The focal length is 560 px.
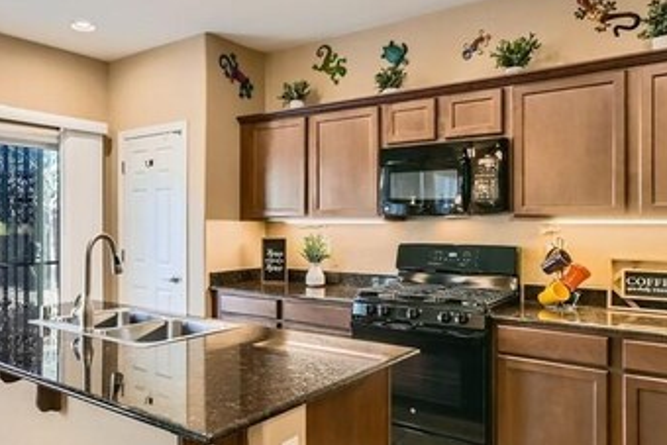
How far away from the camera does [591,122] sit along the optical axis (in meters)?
3.19

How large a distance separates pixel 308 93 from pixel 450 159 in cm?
139

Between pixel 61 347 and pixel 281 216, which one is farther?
pixel 281 216

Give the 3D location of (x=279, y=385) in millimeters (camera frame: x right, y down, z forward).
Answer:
(-168, 482, 1657)

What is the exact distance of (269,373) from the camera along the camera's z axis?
5.87 ft

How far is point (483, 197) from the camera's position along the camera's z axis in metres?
3.47

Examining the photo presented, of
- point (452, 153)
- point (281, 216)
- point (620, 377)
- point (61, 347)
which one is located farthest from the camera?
point (281, 216)

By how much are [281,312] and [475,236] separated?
1.39 m

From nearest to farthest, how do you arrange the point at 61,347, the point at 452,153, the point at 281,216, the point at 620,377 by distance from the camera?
the point at 61,347 < the point at 620,377 < the point at 452,153 < the point at 281,216

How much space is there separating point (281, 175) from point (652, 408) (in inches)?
106

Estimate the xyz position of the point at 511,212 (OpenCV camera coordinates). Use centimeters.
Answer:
(103, -6, 350)

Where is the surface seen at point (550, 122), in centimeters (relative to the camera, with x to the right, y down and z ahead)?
(118, -56, 330)

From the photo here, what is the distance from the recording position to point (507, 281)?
3638 millimetres

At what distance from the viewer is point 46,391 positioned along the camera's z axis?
1955 millimetres

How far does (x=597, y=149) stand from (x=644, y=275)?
724 mm

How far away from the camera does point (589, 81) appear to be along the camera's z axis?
125 inches

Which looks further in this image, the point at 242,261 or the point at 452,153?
the point at 242,261

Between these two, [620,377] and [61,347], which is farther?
[620,377]

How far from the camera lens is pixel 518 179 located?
3421 millimetres

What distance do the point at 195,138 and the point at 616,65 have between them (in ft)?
8.98

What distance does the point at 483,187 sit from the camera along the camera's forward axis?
137 inches

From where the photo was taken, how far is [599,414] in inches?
113

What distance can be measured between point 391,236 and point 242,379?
258cm
